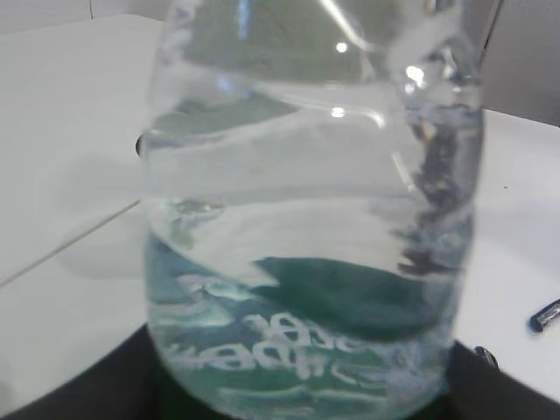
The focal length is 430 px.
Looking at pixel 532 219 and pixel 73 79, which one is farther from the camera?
pixel 73 79

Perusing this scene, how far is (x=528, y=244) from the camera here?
0.407 m

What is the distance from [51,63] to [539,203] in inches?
28.49

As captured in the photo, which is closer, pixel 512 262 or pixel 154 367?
pixel 154 367

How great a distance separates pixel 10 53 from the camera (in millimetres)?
722

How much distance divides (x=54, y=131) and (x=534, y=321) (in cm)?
52.0

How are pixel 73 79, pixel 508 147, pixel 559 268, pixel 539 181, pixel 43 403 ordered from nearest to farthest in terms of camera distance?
pixel 43 403
pixel 559 268
pixel 539 181
pixel 508 147
pixel 73 79

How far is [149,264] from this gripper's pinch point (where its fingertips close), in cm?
24.5

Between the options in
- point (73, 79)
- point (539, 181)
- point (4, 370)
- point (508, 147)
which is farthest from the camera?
point (73, 79)

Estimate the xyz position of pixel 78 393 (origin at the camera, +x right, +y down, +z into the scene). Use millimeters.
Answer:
(-32, 31, 68)

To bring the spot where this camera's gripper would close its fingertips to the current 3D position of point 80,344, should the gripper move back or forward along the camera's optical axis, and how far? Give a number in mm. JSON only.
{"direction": "forward", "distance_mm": 157}

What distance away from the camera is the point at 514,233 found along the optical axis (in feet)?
1.379

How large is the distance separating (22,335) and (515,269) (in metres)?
0.381

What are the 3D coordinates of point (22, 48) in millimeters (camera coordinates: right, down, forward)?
(-445, -254, 748)

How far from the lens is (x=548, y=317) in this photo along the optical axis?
32.6cm

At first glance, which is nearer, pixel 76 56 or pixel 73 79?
pixel 73 79

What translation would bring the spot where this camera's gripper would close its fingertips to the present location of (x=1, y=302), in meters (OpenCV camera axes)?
(-0.195, 0.042, 0.179)

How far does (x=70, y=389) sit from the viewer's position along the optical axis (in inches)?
2.75

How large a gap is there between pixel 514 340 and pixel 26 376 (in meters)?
0.320

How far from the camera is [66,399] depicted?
0.217 ft

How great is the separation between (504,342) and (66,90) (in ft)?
1.994

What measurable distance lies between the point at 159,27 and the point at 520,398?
39.19 inches

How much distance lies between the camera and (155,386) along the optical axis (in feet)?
0.236

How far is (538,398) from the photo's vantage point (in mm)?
66

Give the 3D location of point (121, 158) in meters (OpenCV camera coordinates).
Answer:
(-0.174, -0.040, 0.472)

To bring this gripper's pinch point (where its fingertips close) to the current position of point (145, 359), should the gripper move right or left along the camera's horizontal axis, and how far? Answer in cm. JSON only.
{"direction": "left", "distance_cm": 2.7}

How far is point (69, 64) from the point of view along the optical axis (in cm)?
70.1
